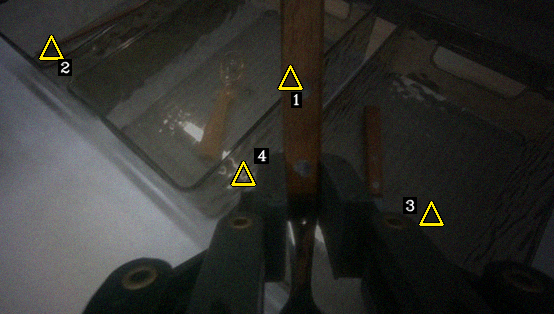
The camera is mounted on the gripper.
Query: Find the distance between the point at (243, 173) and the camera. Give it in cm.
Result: 24.0
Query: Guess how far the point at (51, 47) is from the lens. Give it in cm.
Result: 35.7
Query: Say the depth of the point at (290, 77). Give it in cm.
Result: 8.4
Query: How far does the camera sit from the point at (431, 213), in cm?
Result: 25.0
